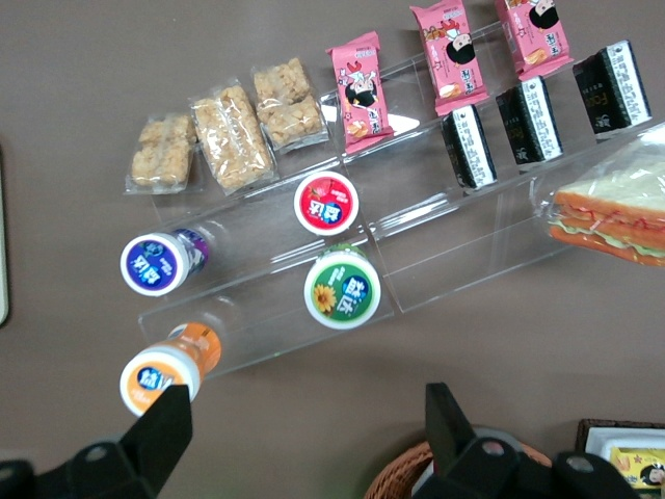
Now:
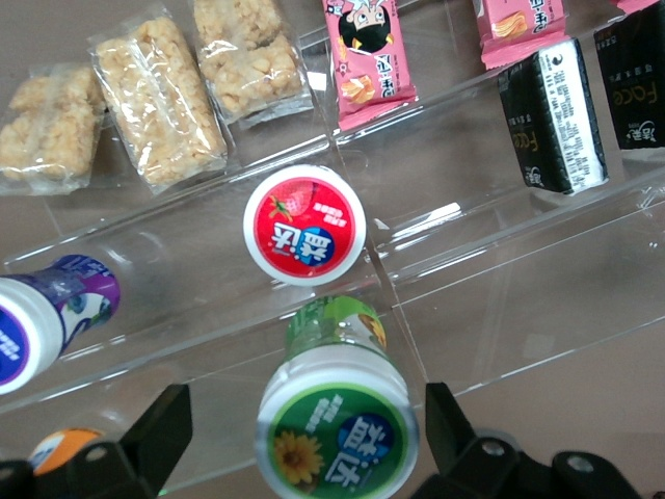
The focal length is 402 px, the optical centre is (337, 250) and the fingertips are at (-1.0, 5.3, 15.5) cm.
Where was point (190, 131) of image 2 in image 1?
[252, 154]
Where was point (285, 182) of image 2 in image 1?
[316, 179]
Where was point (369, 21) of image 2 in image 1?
[364, 88]
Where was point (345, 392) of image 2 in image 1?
[346, 266]
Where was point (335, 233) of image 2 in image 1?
[342, 206]
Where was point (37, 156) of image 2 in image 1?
[158, 170]
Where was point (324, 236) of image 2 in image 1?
[336, 207]
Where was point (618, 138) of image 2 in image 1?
[515, 158]
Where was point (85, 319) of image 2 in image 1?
[194, 264]
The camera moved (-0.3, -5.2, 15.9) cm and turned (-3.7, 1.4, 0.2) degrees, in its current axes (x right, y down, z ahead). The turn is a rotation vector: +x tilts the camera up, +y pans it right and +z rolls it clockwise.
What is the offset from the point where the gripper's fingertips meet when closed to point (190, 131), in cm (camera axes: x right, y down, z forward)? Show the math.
In image 1: (252, 154)
Lens distortion: small
Corrected for the turn = (252, 154) rotated by (3.7, -1.4, -0.2) degrees = (240, 126)
Disparity in x = 240 - 190 = 50 px
Pixels from centre = 240 - 337 = -97 px
Depth = (focal length * move right - pixels from centre * move ahead) / disparity = (402 * (-0.3) - (-97) * 15.9) / 50 = (-120.6 - (-1542.3)) / 50 = 1421.7 / 50 = 28.4 cm
Right of the camera = (x - centre x) * depth / focal length = (190 - 337) * 28.4 / 402 = -10.4 cm
Down from the camera = (y - centre y) * depth / focal length = (131 - 250) * 28.4 / 402 = -8.4 cm
From the fingertips = (right, down, depth) - fingertips = (-10.4, -8.4, 28.4) - (-1.0, 5.3, 15.5) = (-9.4, -13.7, 12.9) cm
Between the fingers? no
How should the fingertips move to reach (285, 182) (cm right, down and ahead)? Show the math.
In image 1: (316, 179)
Lens distortion: small
Corrected for the turn = (316, 179) rotated by (3.7, -1.4, -0.2) degrees = (305, 152)
Disparity in y = 152 - 182 = -30 px
Pixels from centre = 152 - 250 = -98 px
Depth = (focal length * move down - pixels from centre * move ahead) / disparity = (402 * (-5.2) - (-98) * 15.9) / (-30) = (-2090.4 - (-1558.2)) / (-30) = -532.2 / (-30) = 17.7 cm
Right of the camera = (x - centre x) * depth / focal length = (285 - 337) * 17.7 / 402 = -2.3 cm
Down from the camera = (y - centre y) * depth / focal length = (182 - 250) * 17.7 / 402 = -3.0 cm
From the fingertips = (right, down, depth) - fingertips = (-2.3, -3.0, 17.7) - (-1.0, 5.3, 15.5) = (-1.3, -8.3, 2.2) cm
Between the fingers? no
